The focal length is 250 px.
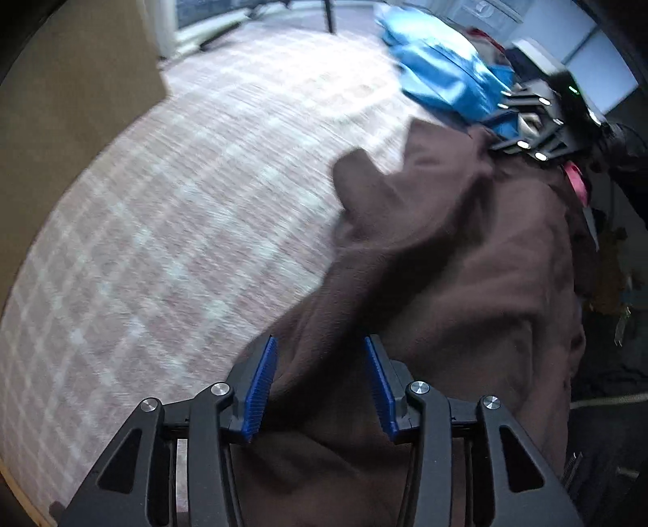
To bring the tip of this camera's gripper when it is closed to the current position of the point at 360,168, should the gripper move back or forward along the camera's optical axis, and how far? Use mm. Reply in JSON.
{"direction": "forward", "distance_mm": 49}

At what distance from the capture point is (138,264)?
13.4cm

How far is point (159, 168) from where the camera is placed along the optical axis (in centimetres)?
15.4

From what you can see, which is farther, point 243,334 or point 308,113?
point 308,113

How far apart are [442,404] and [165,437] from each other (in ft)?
0.308

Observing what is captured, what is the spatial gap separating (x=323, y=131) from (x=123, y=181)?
17.6cm

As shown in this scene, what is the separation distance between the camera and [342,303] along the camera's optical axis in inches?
5.42

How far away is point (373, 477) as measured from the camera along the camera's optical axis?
0.120 m

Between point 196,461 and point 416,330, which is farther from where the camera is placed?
point 416,330

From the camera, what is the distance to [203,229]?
0.487ft

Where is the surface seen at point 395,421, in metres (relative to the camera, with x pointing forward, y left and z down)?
(0.065, -0.023, 0.046)

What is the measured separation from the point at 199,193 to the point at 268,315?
0.098m

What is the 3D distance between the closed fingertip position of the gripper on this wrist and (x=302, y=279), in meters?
0.041

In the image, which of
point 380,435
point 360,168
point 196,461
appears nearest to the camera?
point 196,461

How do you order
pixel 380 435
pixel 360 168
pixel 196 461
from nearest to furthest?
pixel 196 461, pixel 380 435, pixel 360 168

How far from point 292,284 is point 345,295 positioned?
34 mm

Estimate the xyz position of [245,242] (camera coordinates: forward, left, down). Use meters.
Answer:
(0.152, 0.048, -0.019)

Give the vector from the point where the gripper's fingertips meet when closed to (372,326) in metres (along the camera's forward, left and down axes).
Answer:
(0.017, -0.032, -0.002)

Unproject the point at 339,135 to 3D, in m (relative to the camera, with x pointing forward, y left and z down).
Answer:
(0.193, -0.016, -0.119)

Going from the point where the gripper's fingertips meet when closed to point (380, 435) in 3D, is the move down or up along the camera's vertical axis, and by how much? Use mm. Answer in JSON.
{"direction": "down", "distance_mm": 65}

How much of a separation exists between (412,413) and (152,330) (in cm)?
14.6

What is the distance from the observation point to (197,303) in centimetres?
13.6

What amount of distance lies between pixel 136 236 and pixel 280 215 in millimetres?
106

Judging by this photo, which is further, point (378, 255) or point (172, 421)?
point (378, 255)

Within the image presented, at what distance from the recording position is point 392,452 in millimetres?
123

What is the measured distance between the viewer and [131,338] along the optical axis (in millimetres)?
121

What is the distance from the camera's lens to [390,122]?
21.3 centimetres
